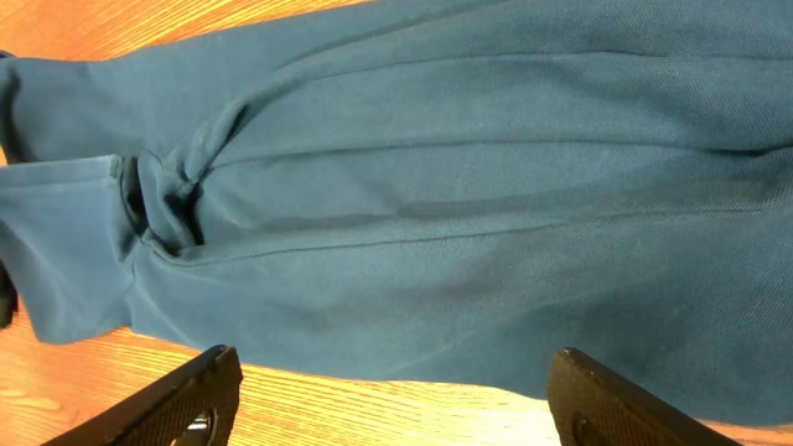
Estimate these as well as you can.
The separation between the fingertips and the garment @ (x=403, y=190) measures 6.7 inches.
